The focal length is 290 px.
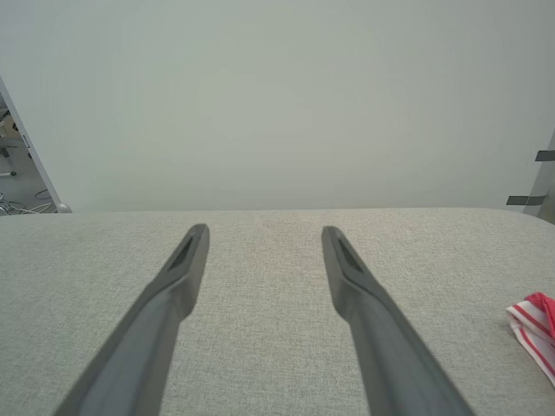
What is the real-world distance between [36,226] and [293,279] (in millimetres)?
461

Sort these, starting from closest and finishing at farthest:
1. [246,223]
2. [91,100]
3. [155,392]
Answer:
1. [155,392]
2. [246,223]
3. [91,100]

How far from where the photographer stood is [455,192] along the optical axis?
23.87 inches

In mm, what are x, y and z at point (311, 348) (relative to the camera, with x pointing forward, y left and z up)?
(234, -27, -115)

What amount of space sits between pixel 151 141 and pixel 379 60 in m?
0.517

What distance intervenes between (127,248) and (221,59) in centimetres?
39.9

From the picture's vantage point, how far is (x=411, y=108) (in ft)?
1.768

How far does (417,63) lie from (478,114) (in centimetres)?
14.7

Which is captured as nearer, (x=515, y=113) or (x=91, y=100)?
(x=515, y=113)

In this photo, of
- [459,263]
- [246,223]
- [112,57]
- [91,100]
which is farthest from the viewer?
[91,100]

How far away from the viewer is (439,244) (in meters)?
0.356

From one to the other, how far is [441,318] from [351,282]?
0.228m

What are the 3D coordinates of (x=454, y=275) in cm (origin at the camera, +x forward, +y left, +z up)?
(30.4, -18.2, -7.0)

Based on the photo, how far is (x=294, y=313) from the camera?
0.865 ft

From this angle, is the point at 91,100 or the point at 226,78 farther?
the point at 91,100

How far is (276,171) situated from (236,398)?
497 mm

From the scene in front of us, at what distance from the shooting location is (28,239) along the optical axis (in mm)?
409

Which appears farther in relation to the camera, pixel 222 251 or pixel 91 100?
pixel 91 100

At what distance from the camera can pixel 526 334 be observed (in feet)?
0.775

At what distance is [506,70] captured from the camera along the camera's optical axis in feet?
1.591

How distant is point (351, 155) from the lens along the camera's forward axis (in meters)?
0.601

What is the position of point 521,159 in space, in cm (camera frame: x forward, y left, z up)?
(55.4, -45.9, 9.1)

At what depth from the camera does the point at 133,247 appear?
0.372 meters
